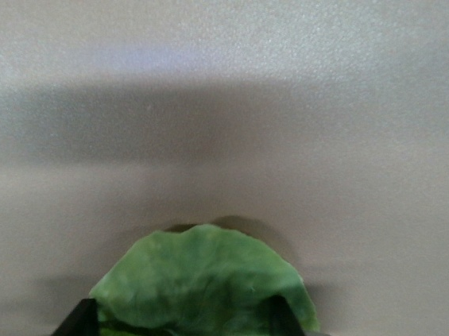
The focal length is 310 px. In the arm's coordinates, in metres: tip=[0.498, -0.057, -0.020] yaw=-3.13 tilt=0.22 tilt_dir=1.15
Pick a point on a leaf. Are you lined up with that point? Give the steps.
Leaf: pixel (202, 314)
Where the gripper would land: (184, 303)
Gap right in the image: about 0.012 m
Gap up in the image: about 0.013 m, after correcting for the viewing angle (in raw pixels, the point is below the landing spot)
Image right, in the arm's axes = (cos(yaw), sin(yaw)) = (cos(-3.13), sin(-3.13)) = (-1.000, -0.012)
Image up, in the arm's axes = (-sin(yaw), cos(yaw)) = (0.012, -1.000)
Move = gap right * image right + gap up * image up = 0.012 * (-1.000, -0.012) + 0.013 * (0.012, -1.000) = (-0.012, -0.013) m
Goal = tip + move = (0.498, -0.057) + (-0.012, -0.013) = (0.486, -0.070) m
Distance to move = sqrt((-0.012)^2 + (-0.013)^2) = 0.018 m
Lined up (within 0.02 m)? 0.018 < 0.02, so yes
